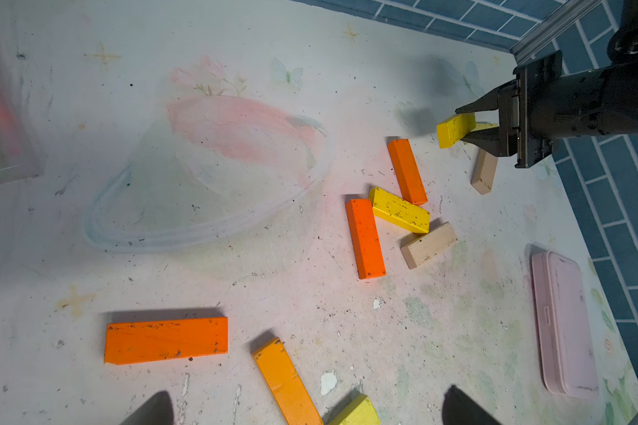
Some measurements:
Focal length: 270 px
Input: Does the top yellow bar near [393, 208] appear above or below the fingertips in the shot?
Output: above
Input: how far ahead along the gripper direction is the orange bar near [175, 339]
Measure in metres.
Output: 0.101
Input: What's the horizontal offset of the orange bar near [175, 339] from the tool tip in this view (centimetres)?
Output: left 10.7
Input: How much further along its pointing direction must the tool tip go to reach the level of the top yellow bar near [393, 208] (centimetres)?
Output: 25.8
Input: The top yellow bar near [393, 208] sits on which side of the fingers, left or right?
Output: right
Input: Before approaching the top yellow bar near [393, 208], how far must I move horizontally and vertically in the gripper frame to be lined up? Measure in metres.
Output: right 0.107, down 0.038
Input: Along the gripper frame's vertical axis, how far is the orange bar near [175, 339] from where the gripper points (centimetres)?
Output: down 8.2
